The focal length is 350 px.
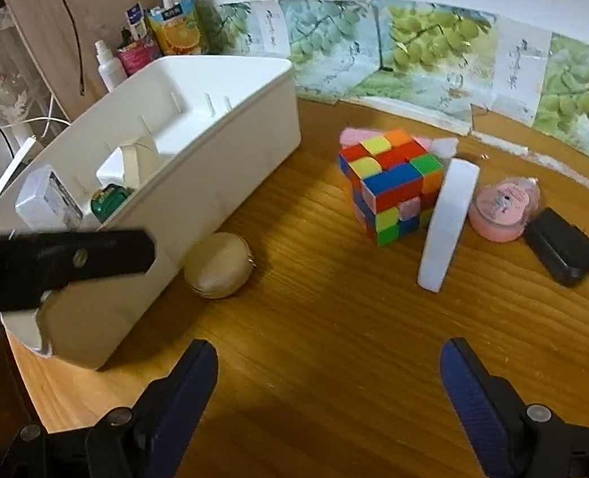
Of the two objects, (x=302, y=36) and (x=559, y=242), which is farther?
(x=302, y=36)

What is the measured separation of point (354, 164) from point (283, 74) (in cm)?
10.7

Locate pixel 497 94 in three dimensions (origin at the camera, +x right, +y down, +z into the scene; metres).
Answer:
(0.234, -0.174, 0.333)

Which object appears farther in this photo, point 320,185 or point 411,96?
point 411,96

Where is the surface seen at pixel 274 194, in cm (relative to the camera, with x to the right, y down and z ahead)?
(-1.8, -3.9, 30.7)

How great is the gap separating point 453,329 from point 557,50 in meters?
0.306

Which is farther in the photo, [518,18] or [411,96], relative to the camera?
[411,96]

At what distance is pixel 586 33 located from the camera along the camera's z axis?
0.665 ft

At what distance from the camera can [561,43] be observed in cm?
23.1

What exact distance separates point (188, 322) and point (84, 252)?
0.515 ft

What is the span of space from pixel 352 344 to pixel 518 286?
0.123m

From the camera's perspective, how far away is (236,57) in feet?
1.046

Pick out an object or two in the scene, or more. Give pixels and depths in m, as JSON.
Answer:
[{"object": "desk", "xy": [354, 360], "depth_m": 0.204}]

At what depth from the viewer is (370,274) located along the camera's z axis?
238 mm

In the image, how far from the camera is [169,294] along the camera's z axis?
0.266m

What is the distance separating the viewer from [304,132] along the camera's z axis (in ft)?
1.167

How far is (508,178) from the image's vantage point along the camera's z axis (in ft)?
0.800

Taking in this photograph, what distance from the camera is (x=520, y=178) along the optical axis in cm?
24.1
